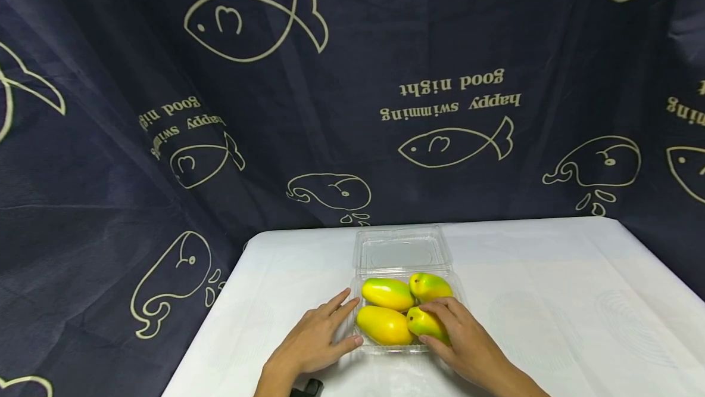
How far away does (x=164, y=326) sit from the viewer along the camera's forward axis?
21.00 inches

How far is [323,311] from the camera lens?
1.688 ft

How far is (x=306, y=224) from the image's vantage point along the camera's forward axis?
0.837m

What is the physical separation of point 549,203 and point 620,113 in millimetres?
254

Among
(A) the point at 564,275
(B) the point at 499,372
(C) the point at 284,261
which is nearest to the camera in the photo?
(B) the point at 499,372

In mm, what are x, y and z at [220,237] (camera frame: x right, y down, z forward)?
(-349, 114, 749)

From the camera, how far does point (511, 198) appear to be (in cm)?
67.3

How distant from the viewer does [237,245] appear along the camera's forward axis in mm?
851

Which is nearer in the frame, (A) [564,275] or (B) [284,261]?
(A) [564,275]

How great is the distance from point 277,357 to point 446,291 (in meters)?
0.321

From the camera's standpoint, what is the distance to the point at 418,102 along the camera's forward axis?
1.646 feet

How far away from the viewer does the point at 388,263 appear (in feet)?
2.260

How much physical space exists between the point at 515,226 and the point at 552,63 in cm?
44.1

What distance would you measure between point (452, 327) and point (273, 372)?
277mm

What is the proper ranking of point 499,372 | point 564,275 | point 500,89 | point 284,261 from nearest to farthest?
1. point 499,372
2. point 500,89
3. point 564,275
4. point 284,261

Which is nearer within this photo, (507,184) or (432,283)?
(432,283)

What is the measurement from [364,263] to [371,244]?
0.068m

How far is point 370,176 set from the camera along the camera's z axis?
64.0 cm

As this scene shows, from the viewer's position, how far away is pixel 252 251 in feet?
2.628

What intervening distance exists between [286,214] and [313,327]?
419 mm

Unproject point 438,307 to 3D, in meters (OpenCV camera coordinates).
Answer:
(0.137, 0.192, 0.438)

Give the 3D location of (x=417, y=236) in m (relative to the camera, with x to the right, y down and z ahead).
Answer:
(0.173, 0.113, 0.736)

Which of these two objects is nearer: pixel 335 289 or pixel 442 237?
pixel 335 289
